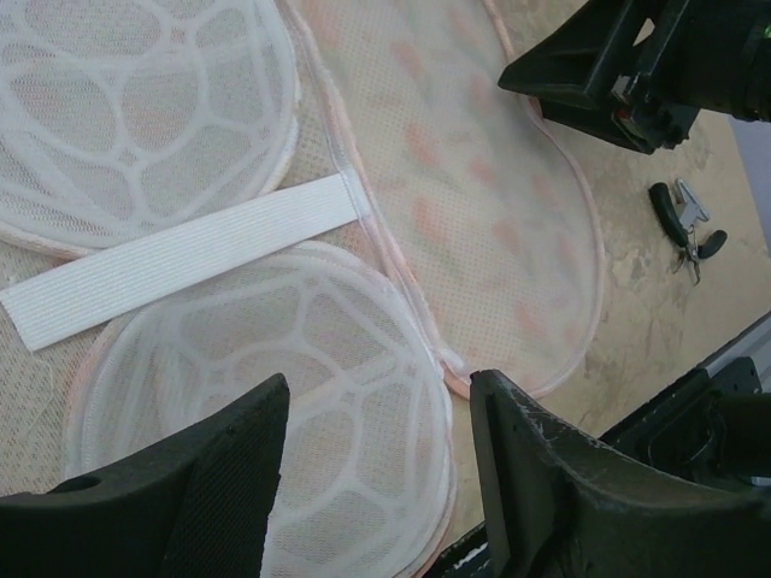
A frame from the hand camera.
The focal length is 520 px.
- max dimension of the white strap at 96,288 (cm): 14.8
